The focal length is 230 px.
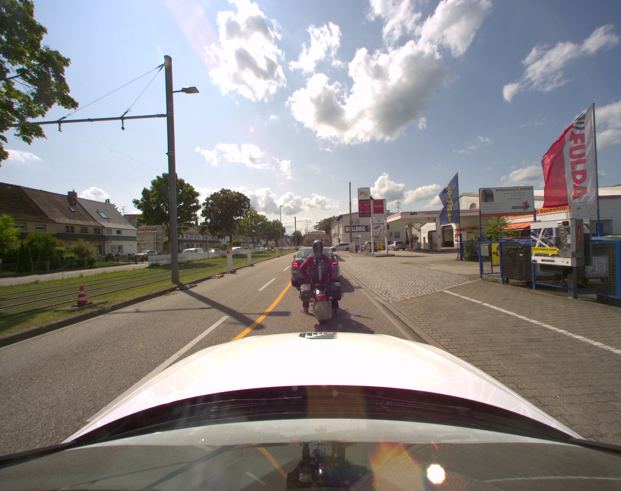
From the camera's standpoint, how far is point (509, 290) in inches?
243

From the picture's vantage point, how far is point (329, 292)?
15.1 ft

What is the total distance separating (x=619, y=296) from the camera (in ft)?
15.0

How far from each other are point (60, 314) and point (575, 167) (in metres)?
16.6

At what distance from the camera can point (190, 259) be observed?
90.1 ft

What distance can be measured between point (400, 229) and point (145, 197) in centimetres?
5313

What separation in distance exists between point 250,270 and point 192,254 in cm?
1621

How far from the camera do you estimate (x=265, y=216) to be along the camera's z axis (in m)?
61.0

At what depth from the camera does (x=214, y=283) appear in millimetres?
10457

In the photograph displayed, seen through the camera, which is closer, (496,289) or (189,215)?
(496,289)

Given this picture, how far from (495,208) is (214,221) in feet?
133

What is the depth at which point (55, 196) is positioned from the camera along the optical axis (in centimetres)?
3356

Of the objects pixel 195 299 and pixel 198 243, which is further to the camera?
pixel 198 243

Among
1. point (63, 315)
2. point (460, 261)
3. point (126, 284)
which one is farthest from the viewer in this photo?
point (460, 261)

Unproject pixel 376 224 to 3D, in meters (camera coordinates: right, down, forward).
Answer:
(6.81, -2.18, 25.61)

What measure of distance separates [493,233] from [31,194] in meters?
51.9

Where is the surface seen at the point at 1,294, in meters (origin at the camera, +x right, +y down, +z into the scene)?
(-12.86, 2.02, 9.52)

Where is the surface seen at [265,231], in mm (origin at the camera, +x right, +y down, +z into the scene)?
(-15113, -3942, 71645)

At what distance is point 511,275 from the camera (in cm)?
702

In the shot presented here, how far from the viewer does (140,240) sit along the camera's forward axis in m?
43.3

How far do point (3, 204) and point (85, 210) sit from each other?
10.2 meters

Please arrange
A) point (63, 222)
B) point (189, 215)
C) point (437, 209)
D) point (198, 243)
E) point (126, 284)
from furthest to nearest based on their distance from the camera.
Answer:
point (198, 243) → point (63, 222) → point (437, 209) → point (189, 215) → point (126, 284)

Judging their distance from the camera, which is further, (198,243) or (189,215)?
(198,243)
